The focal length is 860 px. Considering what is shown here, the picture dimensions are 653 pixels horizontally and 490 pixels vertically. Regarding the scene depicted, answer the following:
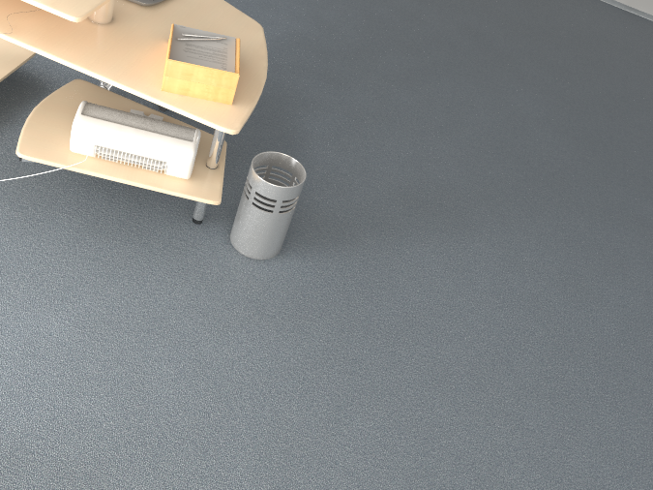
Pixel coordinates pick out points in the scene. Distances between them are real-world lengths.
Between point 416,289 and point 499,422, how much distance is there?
2.11 feet

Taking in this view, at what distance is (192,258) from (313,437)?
2.78ft

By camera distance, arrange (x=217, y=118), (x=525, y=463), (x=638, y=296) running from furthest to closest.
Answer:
(x=638, y=296)
(x=525, y=463)
(x=217, y=118)

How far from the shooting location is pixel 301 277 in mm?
3301

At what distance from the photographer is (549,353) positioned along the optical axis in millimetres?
3393

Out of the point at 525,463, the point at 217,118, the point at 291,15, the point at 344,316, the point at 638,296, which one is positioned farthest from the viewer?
the point at 291,15

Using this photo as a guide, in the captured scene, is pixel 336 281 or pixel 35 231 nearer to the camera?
pixel 35 231

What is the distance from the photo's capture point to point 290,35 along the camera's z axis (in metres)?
4.70

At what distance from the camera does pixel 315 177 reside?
380 cm

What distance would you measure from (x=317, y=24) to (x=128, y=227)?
7.09ft

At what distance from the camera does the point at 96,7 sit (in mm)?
2598

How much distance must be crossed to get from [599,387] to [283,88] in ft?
6.74

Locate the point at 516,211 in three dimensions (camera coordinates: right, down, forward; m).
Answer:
(0.89, -0.16, 4.06)

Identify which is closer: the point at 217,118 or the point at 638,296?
the point at 217,118

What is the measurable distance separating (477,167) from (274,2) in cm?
163

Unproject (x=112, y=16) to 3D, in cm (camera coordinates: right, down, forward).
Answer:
(-73, -78, 289)

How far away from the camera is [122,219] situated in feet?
10.7

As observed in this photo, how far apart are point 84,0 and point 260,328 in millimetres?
1251

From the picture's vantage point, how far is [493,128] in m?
4.58

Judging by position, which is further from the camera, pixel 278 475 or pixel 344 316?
pixel 344 316

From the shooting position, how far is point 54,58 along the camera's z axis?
2.62 meters

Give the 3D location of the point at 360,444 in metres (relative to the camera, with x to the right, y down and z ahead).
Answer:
(0.11, 0.64, 2.81)

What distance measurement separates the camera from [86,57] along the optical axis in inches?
105
